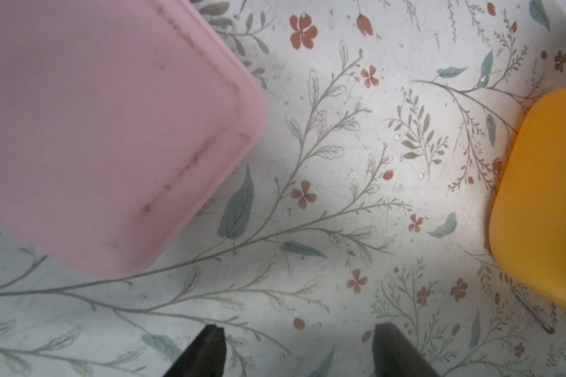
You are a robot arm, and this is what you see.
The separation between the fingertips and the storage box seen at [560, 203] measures 17 centimeters.
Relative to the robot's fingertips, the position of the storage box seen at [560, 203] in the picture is higher.
